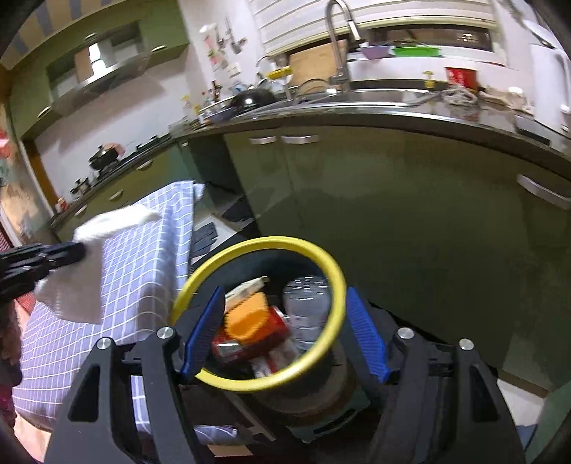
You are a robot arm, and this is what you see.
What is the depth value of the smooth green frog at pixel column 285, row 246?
Not in frame.
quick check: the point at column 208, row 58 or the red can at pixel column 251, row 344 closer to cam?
The red can at pixel column 251, row 344.
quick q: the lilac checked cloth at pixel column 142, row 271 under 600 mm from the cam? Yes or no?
Yes.
